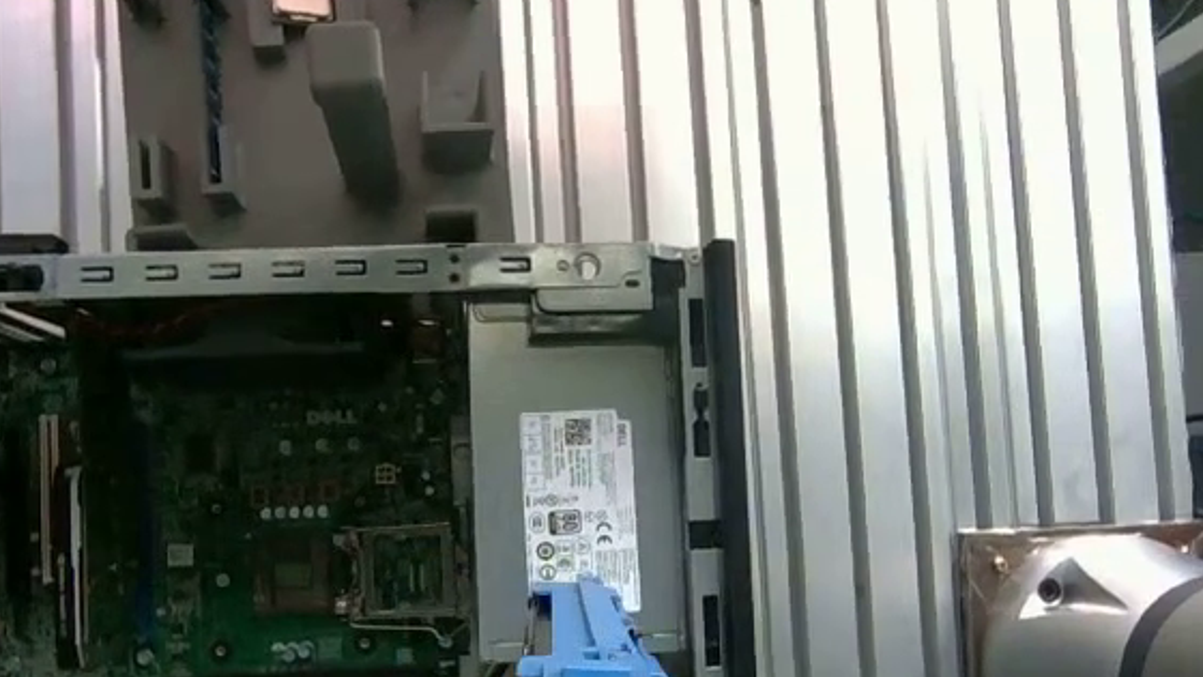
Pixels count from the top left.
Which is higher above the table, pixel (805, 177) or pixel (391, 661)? It's pixel (391, 661).
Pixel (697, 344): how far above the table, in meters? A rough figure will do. It's 0.17 m up.
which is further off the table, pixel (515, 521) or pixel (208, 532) Pixel (515, 521) is higher.
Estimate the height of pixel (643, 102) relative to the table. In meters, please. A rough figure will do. It's 0.00 m up.
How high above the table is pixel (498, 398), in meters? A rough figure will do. Its height is 0.16 m.
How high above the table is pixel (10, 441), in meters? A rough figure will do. It's 0.02 m up.
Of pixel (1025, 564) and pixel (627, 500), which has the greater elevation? It's pixel (627, 500).
